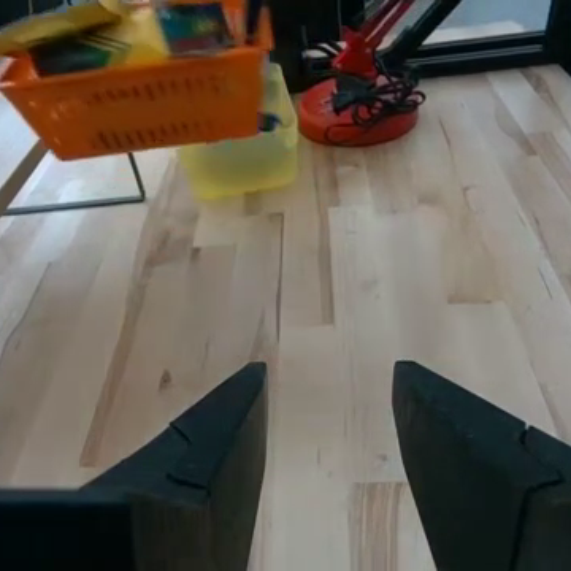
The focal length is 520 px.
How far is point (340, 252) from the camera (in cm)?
46.1
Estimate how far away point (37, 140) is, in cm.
36.8
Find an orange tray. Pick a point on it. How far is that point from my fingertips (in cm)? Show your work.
Where the fingertips would meet: pixel (334, 379), depth ≈ 11.0 cm
Orange tray: pixel (178, 102), depth ≈ 29.7 cm
Ahead = object depth − fingertip depth = 29.7 − 11.0 = 18.7 cm
Right of the fingertips ≈ -7.3 cm
Down from the fingertips ≈ -12.8 cm
Total distance = √(ahead² + right² + down²) = √(18.7² + (-7.3)² + (-12.8)²) = 23.8 cm
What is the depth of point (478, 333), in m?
0.378
